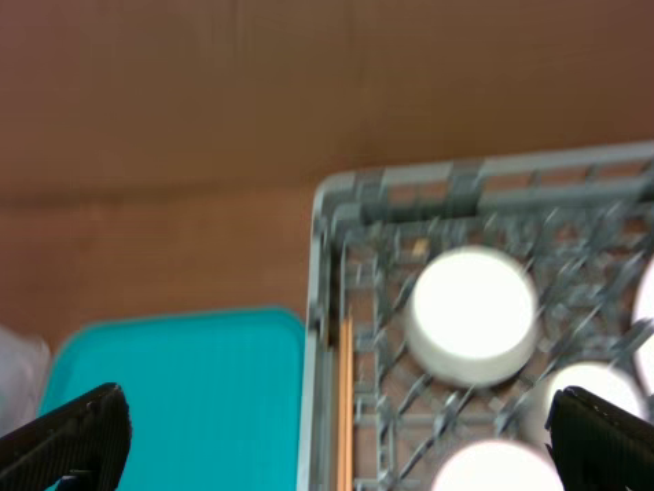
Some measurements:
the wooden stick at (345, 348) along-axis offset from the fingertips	28.3cm
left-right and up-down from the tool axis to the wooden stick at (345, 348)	0.4cm right / 20.1cm down
